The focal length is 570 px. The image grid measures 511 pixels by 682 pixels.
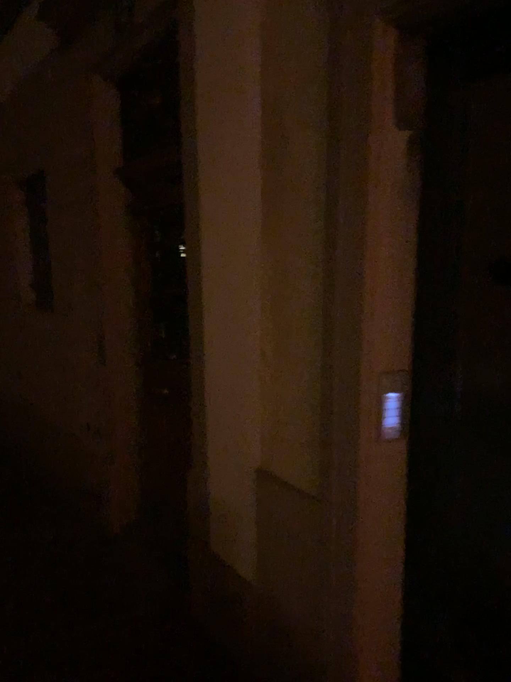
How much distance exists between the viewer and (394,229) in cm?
153

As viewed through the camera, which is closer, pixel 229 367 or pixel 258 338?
pixel 258 338

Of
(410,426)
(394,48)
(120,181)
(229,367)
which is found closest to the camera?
(394,48)

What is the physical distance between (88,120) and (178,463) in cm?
194

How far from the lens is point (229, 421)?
2158 millimetres

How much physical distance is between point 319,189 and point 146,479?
2271mm

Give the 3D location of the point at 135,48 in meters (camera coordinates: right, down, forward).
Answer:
(-0.55, -1.31, 2.62)

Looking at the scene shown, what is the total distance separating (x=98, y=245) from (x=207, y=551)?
1.76 meters

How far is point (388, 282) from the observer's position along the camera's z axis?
5.09 ft

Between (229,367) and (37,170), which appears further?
(37,170)

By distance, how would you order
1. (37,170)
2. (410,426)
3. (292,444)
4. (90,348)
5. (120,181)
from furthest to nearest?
(37,170) → (90,348) → (120,181) → (292,444) → (410,426)

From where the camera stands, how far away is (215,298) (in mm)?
2154

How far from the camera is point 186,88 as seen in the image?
85.8 inches

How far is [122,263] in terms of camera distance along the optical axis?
3.15 metres

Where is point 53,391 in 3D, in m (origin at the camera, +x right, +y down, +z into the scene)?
(-1.47, 0.43, 4.17)

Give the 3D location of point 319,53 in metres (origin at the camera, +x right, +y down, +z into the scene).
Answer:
(0.18, -0.79, 1.60)

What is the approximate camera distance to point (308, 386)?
5.78ft

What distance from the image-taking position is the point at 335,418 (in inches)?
65.0

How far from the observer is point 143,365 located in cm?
324

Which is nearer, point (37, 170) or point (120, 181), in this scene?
point (120, 181)

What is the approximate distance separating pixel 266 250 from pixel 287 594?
45.5 inches

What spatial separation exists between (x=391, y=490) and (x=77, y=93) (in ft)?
9.13

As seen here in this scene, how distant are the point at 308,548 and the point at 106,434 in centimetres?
188
